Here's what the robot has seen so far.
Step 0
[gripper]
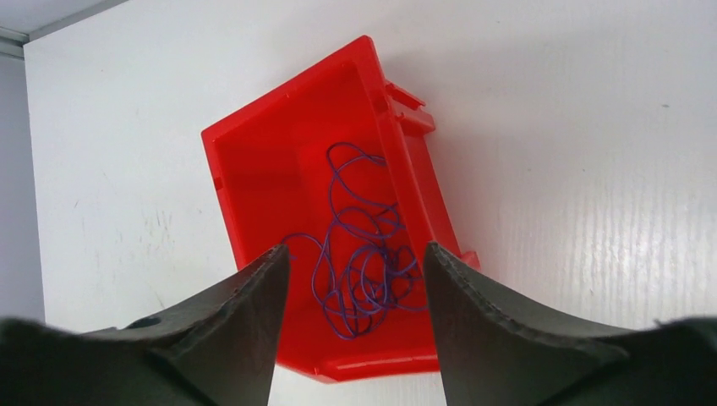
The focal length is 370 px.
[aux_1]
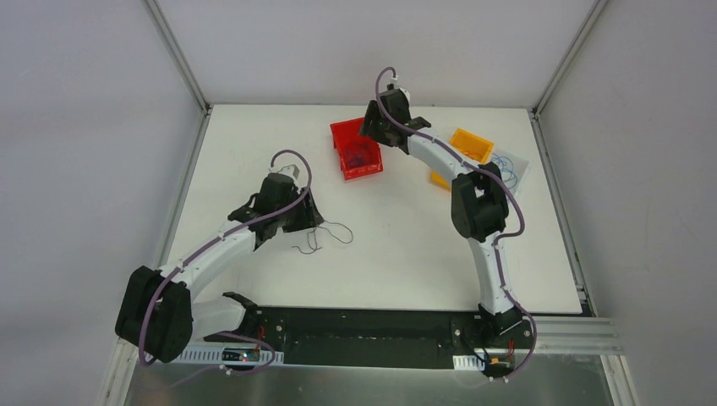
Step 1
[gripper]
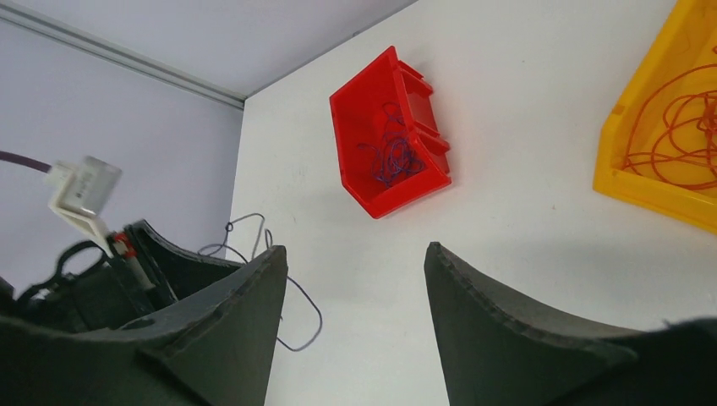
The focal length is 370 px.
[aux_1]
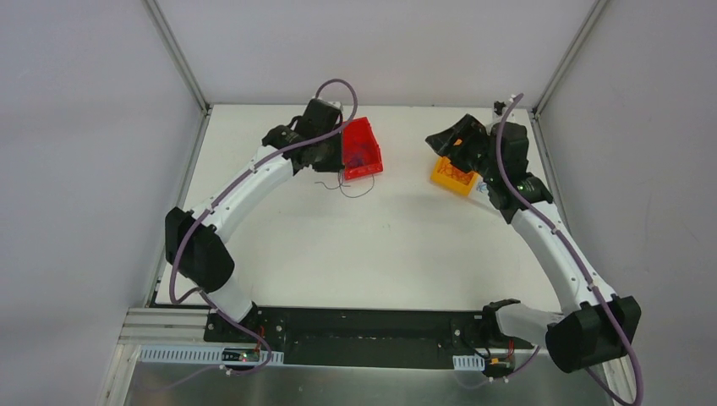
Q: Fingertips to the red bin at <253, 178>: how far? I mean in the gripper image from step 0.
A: 4.4 inches
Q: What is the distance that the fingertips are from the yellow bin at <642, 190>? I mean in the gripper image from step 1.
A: 10.0 inches
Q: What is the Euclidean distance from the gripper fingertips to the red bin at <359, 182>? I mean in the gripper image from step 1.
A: 13.1 inches
